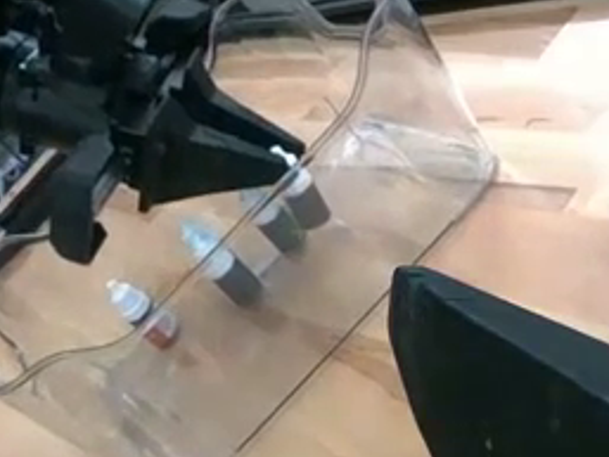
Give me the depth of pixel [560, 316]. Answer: 12.4 in.
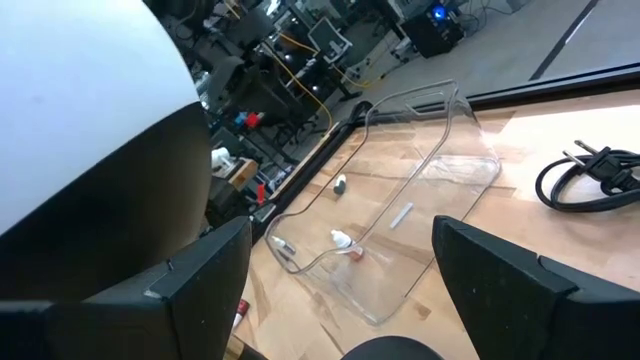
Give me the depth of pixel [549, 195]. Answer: 11.1 in.
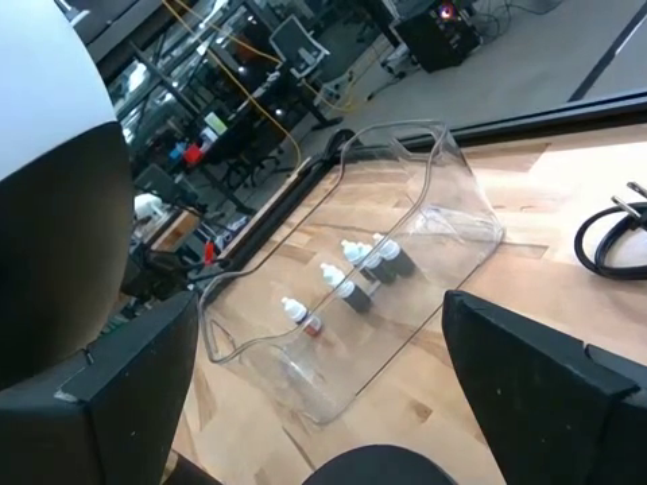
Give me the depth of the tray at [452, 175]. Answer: 17.4 in.
